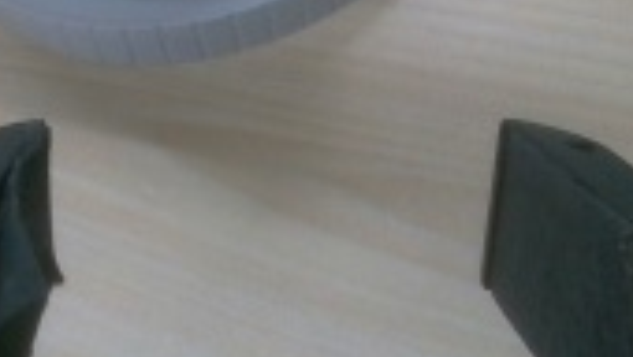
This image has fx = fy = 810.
Guess how far the spot at (191, 321) is from the lens. I need it in inches. Roughly is fine. Leave out the unit. -> 7
Find the distance between the spot at (612, 180) and the camera. I need it in inches. Roughly is fine. Leave out the unit. -> 4
Of the spot at (463, 50) and the spot at (575, 258), which lies nearer to the camera? -> spot at (575, 258)
Depth comparison between the spot at (631, 317) and the spot at (381, 198): which is farther? -> spot at (381, 198)
Along the viewing direction, how far away is the spot at (169, 262)? I need it in inches. Roughly is fine. Leave out the unit. -> 8
Report the point-to-point distance between the spot at (463, 50) and the spot at (631, 317). I need it in inches. Roughly is fine. Leave out the unit. -> 6
Can you estimate how far the spot at (191, 321) is from the spot at (612, 180)? I need it in inches. Roughly is fine. Leave out the unit. -> 5
